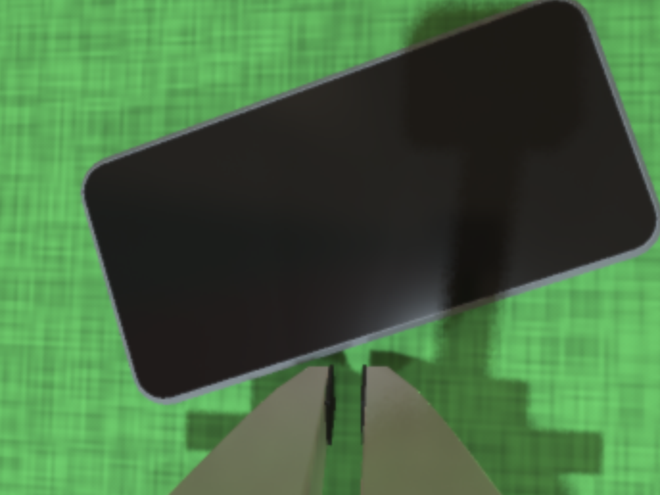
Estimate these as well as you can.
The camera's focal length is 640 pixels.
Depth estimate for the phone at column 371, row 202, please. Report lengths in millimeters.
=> ~168 mm
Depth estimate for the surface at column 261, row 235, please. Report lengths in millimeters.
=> ~174 mm
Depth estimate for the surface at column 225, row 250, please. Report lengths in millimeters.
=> ~176 mm
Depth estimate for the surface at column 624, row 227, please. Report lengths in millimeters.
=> ~155 mm
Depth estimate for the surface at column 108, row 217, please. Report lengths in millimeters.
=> ~183 mm
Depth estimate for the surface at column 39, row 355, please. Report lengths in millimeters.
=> ~197 mm
